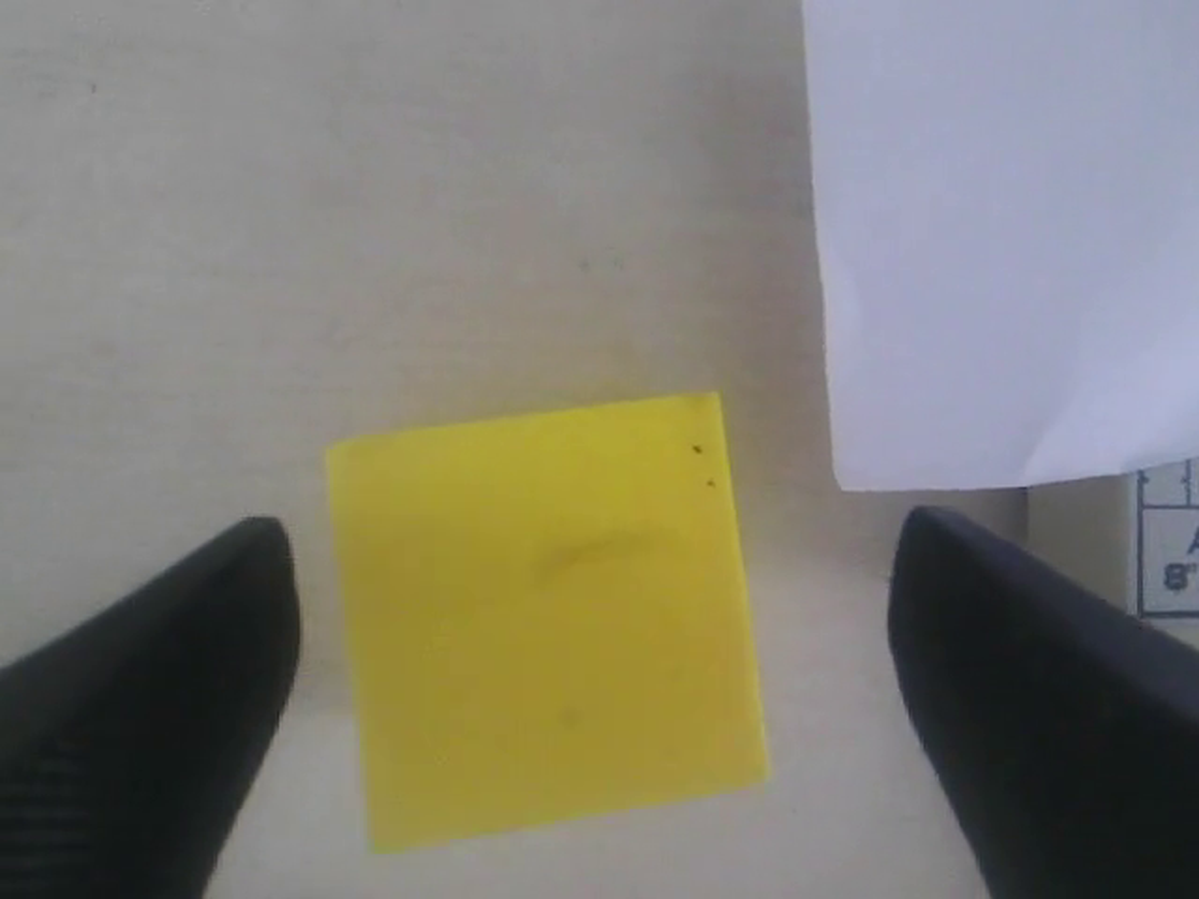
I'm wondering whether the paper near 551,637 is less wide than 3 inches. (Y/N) Y
